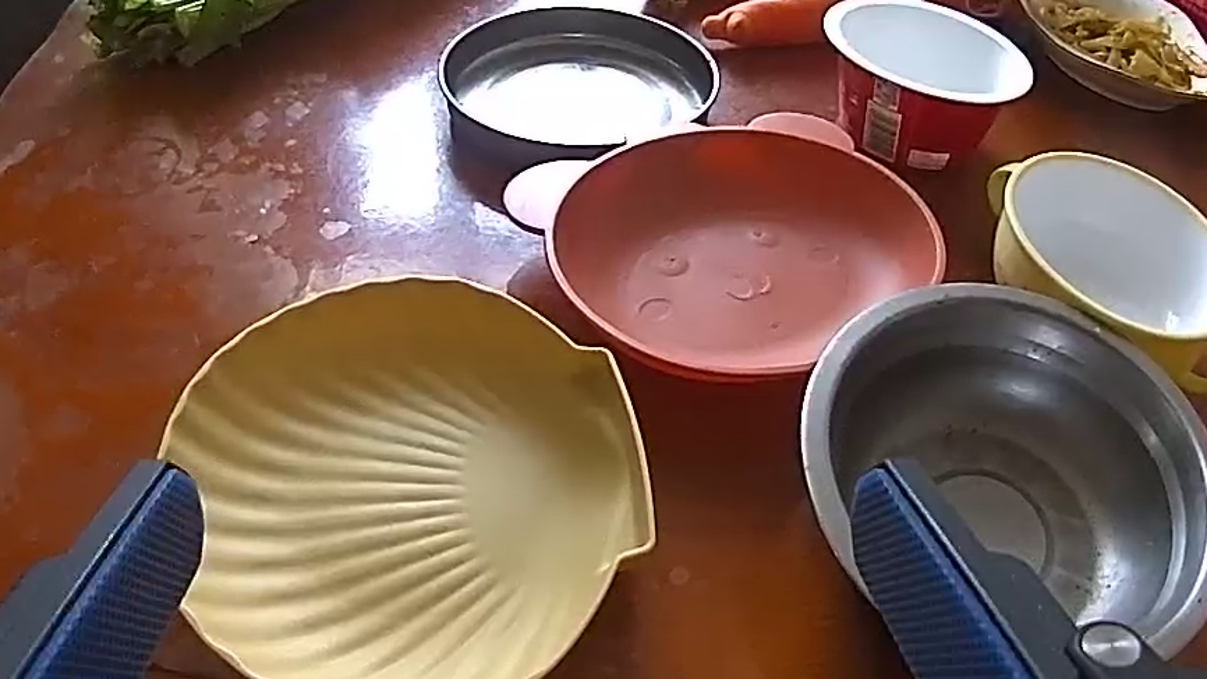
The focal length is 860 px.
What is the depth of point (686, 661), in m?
0.213
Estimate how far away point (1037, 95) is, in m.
0.453
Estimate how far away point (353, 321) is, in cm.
28.5
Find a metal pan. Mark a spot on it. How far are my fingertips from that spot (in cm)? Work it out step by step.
Where the fingertips would meet: at (532, 451), depth ≈ 13.1 cm
Metal pan: at (538, 87), depth ≈ 44.1 cm
Ahead = object depth − fingertip depth = 44.1 − 13.1 = 31.0 cm
Right of the fingertips ≈ 0.2 cm
Down from the fingertips ≈ -10.8 cm
Total distance = √(ahead² + right² + down²) = √(31.0² + 0.2² + (-10.8)²) = 32.8 cm
